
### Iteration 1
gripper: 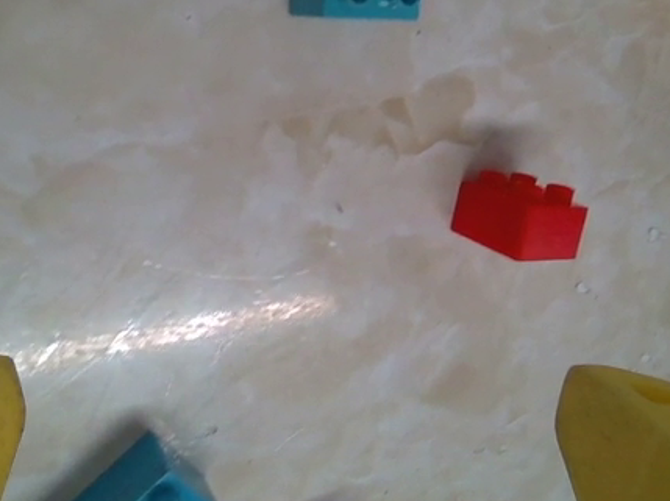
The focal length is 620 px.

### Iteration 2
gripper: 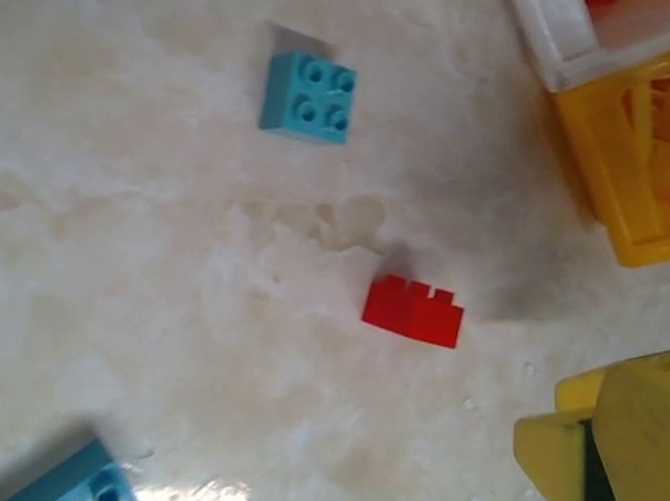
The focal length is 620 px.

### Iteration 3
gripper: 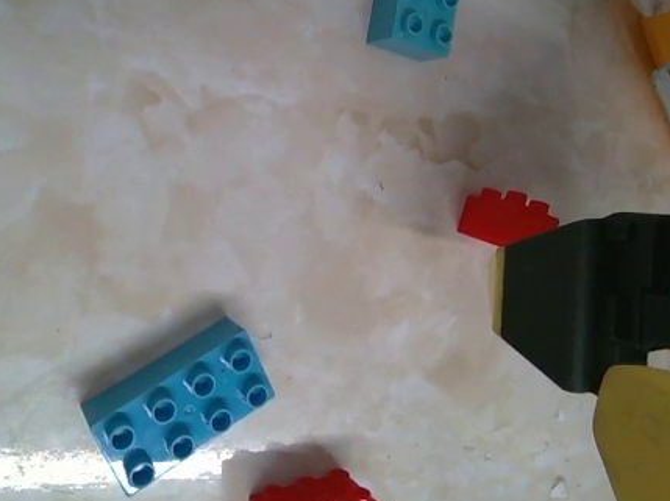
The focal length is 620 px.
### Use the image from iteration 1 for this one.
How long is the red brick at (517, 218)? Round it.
0.04 metres.

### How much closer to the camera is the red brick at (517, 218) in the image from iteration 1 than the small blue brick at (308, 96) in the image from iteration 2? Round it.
0.04 metres.

